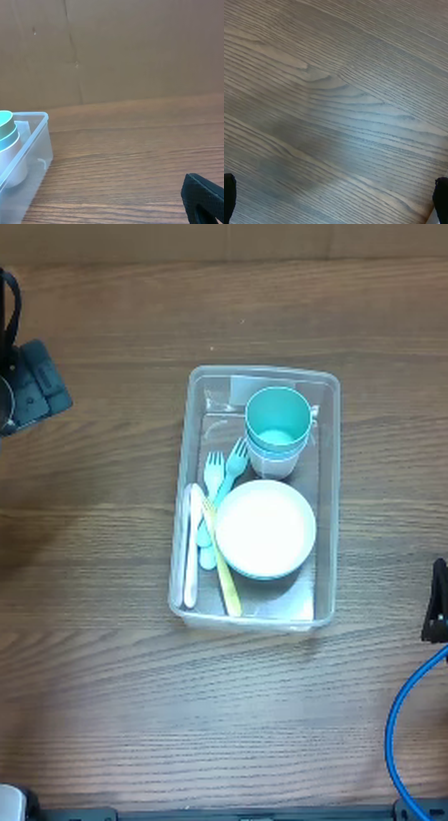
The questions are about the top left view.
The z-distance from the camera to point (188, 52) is 57 cm.
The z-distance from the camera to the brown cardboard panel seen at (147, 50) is 56 cm.
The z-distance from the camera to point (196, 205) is 9 cm.
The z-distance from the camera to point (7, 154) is 30 cm.
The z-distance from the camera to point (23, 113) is 38 cm.
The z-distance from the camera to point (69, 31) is 54 cm.
